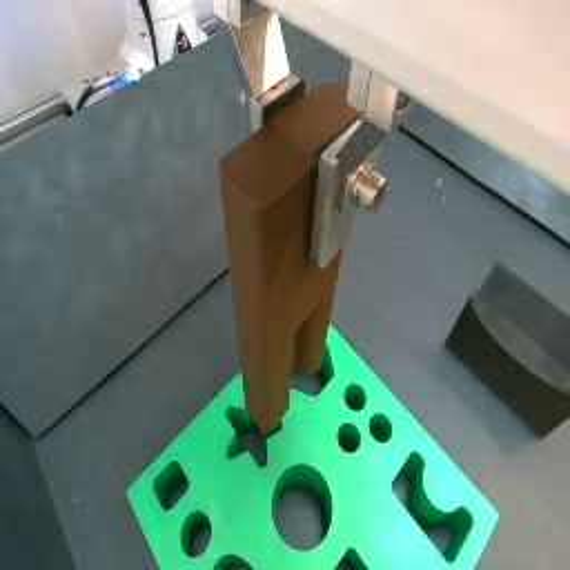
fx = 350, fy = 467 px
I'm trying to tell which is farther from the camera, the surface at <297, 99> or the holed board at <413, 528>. The holed board at <413, 528>.
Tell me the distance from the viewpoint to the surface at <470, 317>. About 37.1 cm.
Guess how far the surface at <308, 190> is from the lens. About 12.1 cm.
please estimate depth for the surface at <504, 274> About 42.6 cm.
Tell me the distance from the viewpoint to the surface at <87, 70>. About 75.1 cm.
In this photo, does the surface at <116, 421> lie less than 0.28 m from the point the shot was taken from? No.
